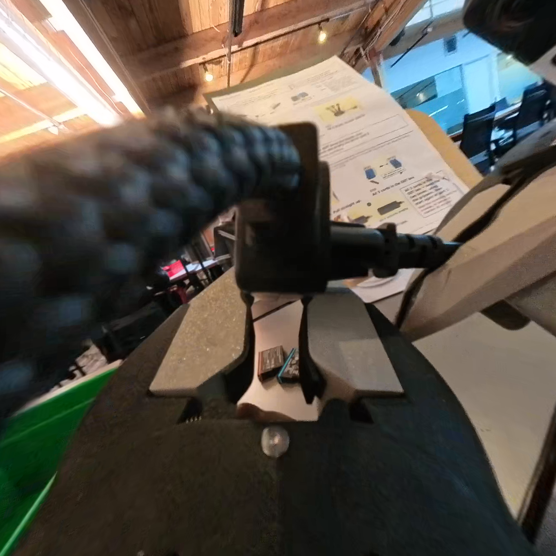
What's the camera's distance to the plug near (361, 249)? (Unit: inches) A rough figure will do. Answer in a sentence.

The camera is separated from the plug near (361, 249) by 4 in.

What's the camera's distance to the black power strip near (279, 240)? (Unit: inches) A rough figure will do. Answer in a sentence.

The camera is separated from the black power strip near (279, 240) by 3 in.

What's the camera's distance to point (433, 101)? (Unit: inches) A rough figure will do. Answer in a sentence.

The camera is separated from point (433, 101) by 196 in.

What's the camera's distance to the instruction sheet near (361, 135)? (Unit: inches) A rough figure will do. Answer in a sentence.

The camera is separated from the instruction sheet near (361, 135) by 15 in.

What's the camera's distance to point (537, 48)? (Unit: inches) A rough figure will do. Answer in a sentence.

The camera is separated from point (537, 48) by 4 in.

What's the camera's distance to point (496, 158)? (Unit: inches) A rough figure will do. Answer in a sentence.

The camera is separated from point (496, 158) by 111 in.

